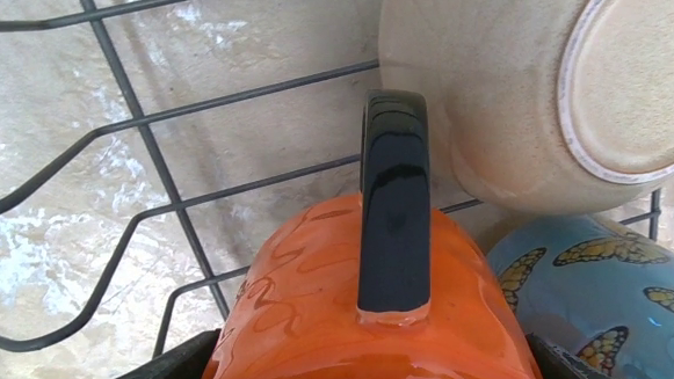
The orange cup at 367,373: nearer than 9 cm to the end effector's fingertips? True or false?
True
